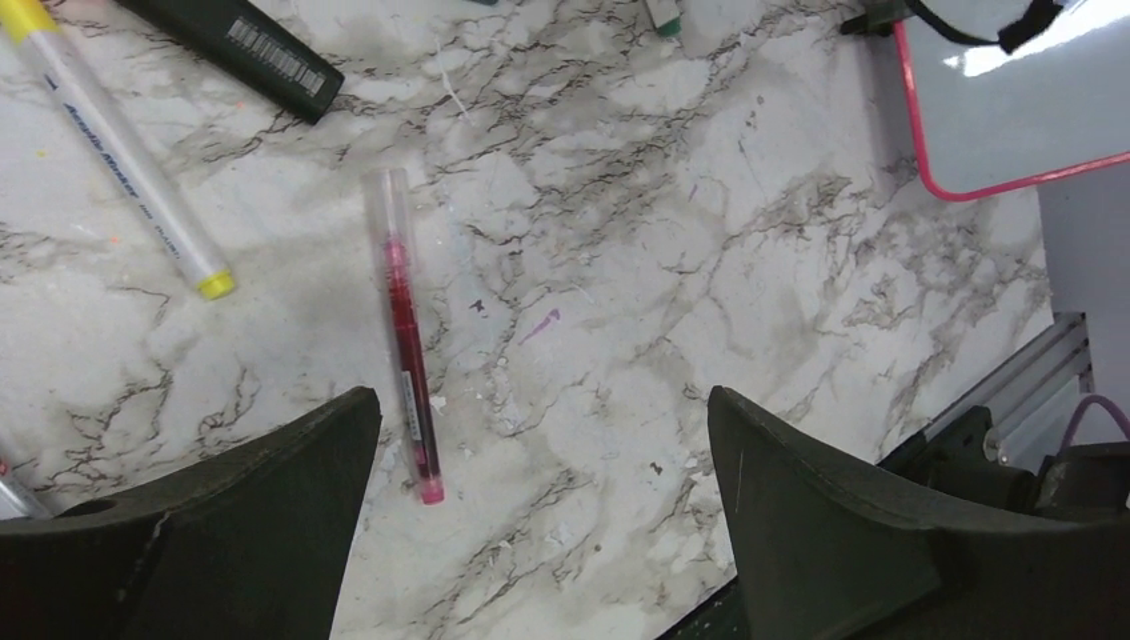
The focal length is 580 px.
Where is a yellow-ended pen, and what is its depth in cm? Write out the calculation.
Location: (88, 106)
Opposite edges: (99, 157), (134, 132)
Apparent span = √((134 − 99)² + (157 − 132)²) = 43 px
Real span ≈ 1.3 cm
Distance from the camera = focal length × real span / apparent span = 580 × 1.3 / 43 = 17.5 cm
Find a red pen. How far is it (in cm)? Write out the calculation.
Location: (387, 180)
Opposite edges: (385, 170), (425, 502)
Apparent span = √((425 − 385)² + (502 − 170)²) = 334 px
Real span ≈ 14.0 cm
Distance from the camera = focal length × real span / apparent span = 580 × 14.0 / 334 = 24.3 cm
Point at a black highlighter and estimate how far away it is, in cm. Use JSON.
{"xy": [221, 27], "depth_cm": 19.6}
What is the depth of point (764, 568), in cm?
10.7
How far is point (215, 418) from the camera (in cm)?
21.0
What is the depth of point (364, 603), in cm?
24.0
